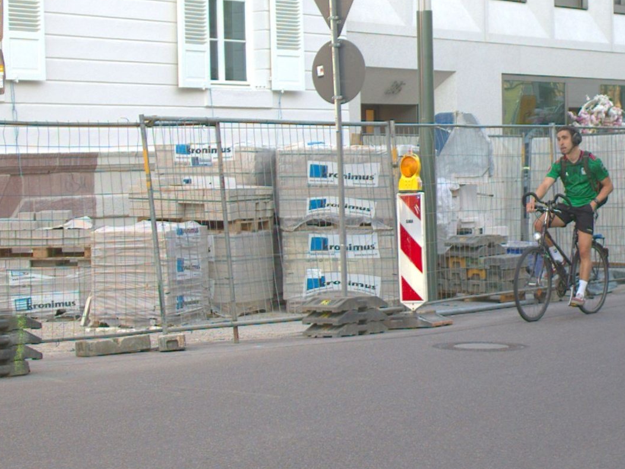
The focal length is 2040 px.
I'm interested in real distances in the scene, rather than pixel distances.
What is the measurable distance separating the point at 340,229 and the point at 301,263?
641 mm

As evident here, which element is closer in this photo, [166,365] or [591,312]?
[166,365]

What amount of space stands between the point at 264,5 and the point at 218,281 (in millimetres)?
9147

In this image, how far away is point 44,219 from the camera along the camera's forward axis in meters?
20.8

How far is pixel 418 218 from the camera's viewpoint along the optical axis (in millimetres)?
19095

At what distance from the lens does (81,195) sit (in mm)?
25180

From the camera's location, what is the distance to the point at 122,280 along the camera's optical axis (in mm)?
19851

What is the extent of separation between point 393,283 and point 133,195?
5.68 meters

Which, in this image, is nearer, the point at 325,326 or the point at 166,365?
the point at 166,365

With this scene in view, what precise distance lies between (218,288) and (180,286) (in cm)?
320

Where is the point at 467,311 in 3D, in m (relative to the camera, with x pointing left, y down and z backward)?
(-1.62, 0.79, -21.18)

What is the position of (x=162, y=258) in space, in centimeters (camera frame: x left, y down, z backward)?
(145, 23, -1981)

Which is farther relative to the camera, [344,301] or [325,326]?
[325,326]

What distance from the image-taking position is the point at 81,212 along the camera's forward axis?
20.8 meters

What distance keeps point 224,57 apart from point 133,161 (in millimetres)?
2418

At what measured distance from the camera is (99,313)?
20.7m

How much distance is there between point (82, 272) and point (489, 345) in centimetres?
539

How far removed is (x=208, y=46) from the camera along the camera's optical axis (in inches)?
1069

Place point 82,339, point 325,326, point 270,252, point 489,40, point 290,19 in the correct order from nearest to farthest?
point 82,339 → point 325,326 → point 270,252 → point 290,19 → point 489,40

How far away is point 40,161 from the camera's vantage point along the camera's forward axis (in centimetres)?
2443

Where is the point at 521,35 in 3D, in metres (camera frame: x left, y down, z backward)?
(-3.68, -3.48, -35.72)

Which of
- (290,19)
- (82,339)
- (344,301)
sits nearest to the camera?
(82,339)

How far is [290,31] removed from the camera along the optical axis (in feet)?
94.8
